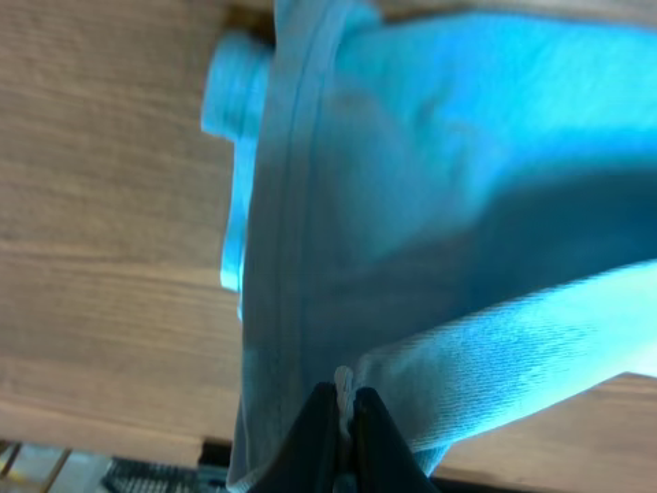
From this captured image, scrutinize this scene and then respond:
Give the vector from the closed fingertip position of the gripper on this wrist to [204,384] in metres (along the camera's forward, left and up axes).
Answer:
(0.227, 0.092, -0.065)

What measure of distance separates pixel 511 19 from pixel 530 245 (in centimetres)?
9.7

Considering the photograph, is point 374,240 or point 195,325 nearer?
point 374,240

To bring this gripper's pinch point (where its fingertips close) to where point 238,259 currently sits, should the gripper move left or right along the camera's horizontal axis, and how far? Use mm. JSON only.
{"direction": "left", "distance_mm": 49}

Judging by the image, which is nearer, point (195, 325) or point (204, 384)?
point (195, 325)

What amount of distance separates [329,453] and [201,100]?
0.515ft

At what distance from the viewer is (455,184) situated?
189mm

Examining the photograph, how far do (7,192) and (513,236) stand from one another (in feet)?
0.814

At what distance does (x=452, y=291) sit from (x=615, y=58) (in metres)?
0.111

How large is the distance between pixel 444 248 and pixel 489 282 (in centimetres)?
2.7

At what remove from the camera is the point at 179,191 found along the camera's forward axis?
215 mm

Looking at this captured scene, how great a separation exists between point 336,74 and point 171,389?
0.264m

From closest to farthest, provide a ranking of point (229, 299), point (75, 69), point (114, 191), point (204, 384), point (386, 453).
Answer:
point (386, 453)
point (75, 69)
point (114, 191)
point (229, 299)
point (204, 384)

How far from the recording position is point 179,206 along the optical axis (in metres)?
0.221

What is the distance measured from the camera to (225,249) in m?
0.231

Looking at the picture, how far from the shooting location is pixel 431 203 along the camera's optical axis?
7.58 inches

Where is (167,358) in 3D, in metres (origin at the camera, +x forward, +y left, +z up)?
(0.305, 0.109, -0.076)

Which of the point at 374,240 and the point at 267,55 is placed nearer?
the point at 267,55

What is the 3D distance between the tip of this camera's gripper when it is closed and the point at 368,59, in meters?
0.125

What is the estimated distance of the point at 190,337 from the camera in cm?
28.8

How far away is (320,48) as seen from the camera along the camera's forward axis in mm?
162

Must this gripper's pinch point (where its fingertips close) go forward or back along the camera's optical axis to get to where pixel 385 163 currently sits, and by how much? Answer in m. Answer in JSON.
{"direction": "forward", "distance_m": 0.088}

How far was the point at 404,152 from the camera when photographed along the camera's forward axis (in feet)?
0.598

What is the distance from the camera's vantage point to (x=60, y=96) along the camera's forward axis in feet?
0.626

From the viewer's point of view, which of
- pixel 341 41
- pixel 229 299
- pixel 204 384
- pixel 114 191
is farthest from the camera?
pixel 204 384

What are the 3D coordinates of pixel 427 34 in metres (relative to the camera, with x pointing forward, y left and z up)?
(0.158, -0.036, 0.076)

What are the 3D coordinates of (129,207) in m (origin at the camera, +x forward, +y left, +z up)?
(0.225, 0.099, 0.019)
